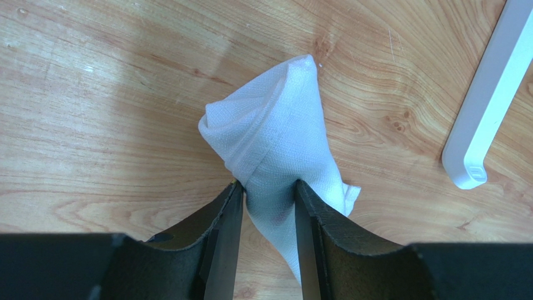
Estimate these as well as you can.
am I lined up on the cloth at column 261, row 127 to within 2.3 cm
no
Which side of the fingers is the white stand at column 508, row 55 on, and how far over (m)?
right: 0.175 m
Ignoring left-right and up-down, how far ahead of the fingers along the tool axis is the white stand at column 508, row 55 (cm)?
10.0 cm
